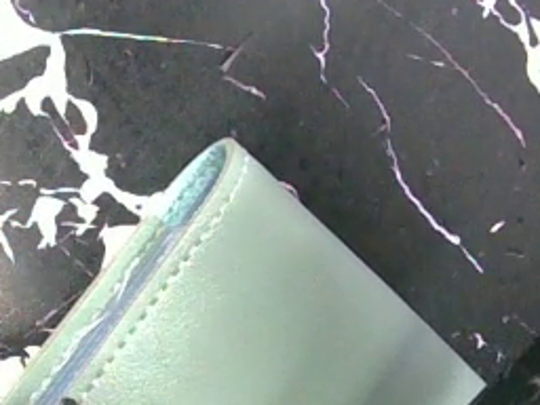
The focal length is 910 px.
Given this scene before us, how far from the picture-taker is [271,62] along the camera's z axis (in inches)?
7.06

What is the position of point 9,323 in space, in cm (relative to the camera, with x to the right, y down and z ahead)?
(-4.5, 2.1, 15.3)

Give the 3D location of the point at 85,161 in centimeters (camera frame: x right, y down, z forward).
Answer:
(-3.3, -0.7, 15.9)

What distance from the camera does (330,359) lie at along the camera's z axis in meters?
0.168

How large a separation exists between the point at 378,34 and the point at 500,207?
50 mm

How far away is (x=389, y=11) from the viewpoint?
0.194 m

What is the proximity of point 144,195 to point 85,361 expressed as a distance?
3.4 centimetres

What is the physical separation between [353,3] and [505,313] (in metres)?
0.079

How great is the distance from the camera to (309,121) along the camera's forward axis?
0.605ft

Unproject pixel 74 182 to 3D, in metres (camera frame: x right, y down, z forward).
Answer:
(-0.034, -0.004, 0.158)

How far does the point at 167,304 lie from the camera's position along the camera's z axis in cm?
15.2

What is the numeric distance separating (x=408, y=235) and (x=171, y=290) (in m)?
0.065

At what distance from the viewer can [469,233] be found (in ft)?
0.686

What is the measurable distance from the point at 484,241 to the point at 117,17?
0.320ft

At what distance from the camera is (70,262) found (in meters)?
0.159

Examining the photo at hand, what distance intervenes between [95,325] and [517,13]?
0.385ft

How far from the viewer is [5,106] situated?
0.151 meters

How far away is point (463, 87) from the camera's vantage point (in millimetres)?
205
